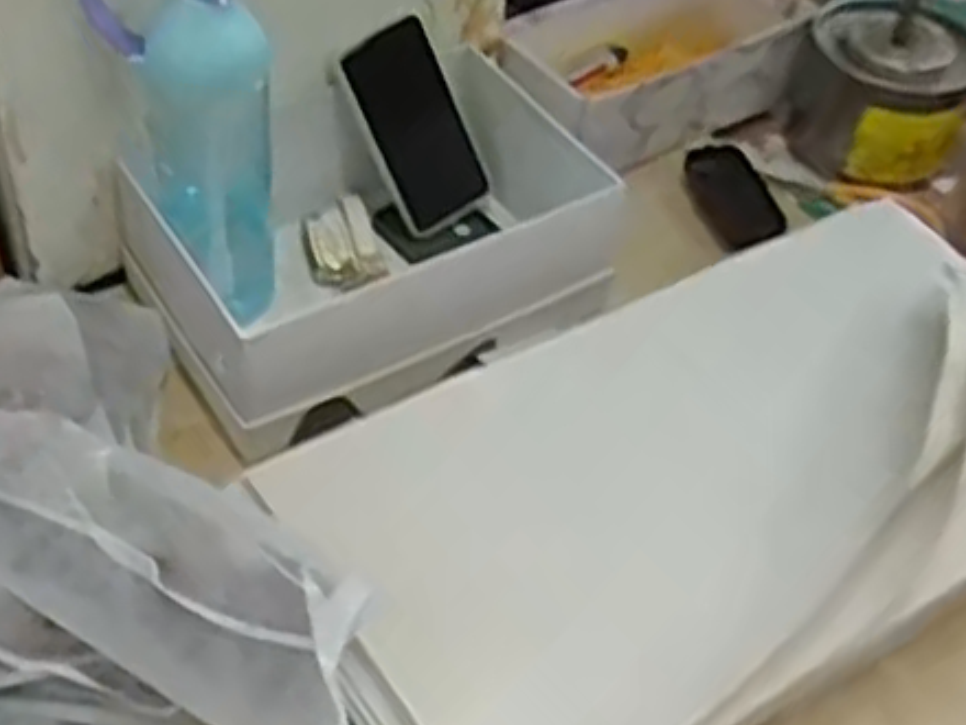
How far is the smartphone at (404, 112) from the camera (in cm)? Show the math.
Opposite edges: (373, 34), (454, 220)
Real size across the view ≈ 15.3 cm
Size in pixels = sqrt((454 - 373)^2 + (220 - 34)^2) = 203 px
Focal length ≈ 1310 px
Depth = focal length * real size / size in pixels = 1310 * 15.3 / 203 = 98.7 cm
